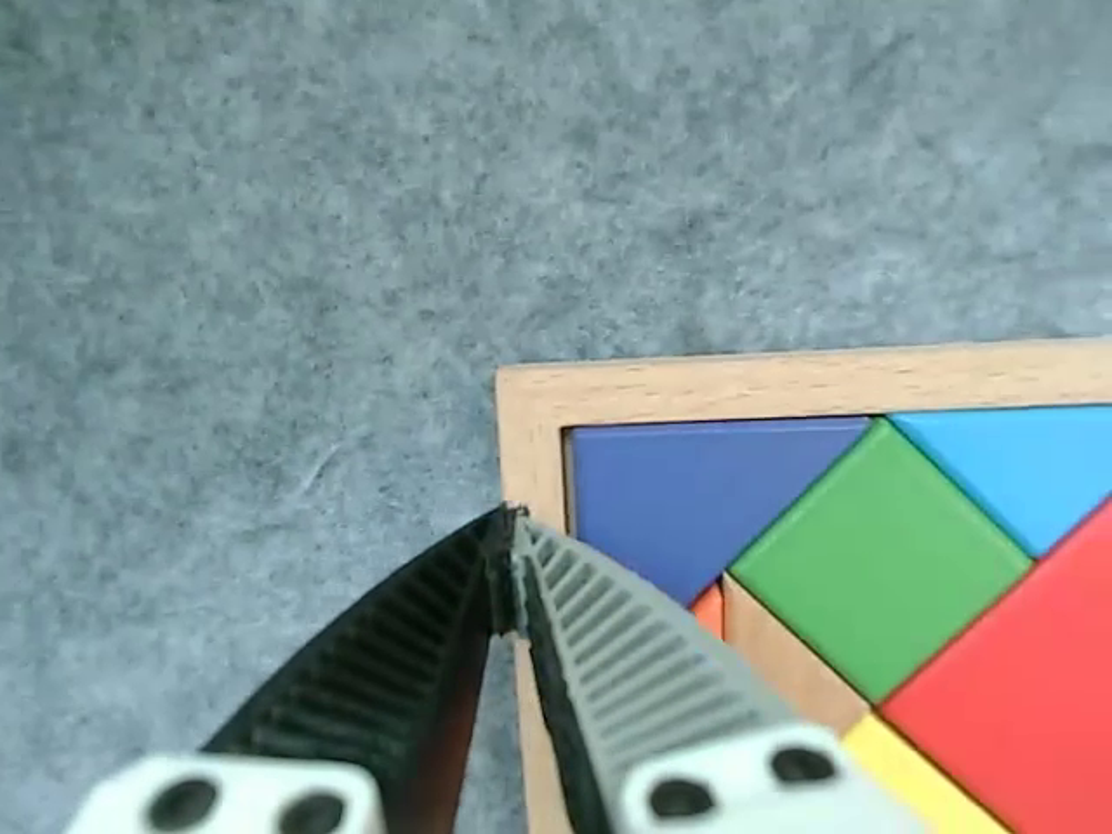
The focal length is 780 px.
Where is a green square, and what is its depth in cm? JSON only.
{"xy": [881, 563], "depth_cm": 13.0}
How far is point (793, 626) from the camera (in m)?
0.13
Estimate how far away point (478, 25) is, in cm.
12.9
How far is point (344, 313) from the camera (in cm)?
13.9
